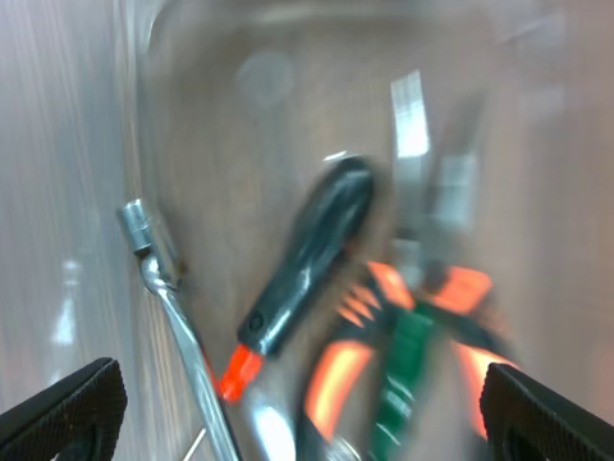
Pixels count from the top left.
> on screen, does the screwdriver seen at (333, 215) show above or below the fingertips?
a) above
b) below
a
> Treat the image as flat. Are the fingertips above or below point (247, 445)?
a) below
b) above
b
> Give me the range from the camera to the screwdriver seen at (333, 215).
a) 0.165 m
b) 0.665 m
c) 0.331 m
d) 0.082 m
a
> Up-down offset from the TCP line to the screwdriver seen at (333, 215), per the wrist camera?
up by 0.007 m
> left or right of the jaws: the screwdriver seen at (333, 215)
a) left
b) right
b
